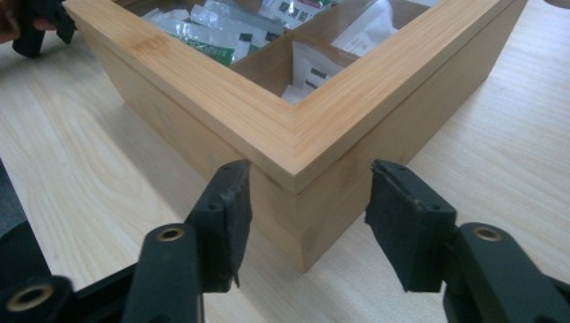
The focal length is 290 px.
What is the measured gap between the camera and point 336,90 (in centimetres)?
11.3

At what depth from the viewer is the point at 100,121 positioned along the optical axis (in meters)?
0.255

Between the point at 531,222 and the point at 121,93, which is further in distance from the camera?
the point at 121,93

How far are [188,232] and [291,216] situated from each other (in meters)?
0.048

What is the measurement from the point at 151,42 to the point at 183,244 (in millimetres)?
130

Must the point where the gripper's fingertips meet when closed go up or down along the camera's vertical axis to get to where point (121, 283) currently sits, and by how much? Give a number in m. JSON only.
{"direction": "down", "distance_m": 0.019}

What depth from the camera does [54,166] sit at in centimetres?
22.6

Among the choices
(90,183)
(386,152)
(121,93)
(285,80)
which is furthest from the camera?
(121,93)

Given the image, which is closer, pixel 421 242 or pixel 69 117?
pixel 421 242

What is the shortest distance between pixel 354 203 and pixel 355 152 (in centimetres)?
5.7

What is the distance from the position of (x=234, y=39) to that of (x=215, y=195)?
0.122 metres

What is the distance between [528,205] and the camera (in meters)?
0.170

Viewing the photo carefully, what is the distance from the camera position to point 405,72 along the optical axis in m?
0.118

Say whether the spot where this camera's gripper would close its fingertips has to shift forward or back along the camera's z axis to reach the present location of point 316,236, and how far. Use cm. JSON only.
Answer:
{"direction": "forward", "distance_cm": 2.5}

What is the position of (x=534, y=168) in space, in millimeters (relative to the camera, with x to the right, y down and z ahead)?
(160, 5, 185)

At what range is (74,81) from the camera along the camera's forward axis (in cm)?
29.9

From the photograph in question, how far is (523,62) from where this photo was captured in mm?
255

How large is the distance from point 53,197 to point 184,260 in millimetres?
207

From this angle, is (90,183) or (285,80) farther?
(90,183)

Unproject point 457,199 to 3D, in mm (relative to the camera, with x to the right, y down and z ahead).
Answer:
(105, 23, 176)

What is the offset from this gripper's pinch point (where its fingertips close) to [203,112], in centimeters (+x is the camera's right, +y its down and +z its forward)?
(-4.1, -2.6, 0.4)

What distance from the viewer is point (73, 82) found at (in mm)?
298

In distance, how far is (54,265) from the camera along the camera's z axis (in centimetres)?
17.4

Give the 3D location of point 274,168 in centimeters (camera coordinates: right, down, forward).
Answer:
(-0.3, 0.2, 9.8)

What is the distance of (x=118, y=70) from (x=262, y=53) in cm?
10.6

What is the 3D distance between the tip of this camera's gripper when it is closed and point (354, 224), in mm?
74

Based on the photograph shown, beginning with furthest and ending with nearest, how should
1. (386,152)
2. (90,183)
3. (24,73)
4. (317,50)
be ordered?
(24,73)
(90,183)
(317,50)
(386,152)
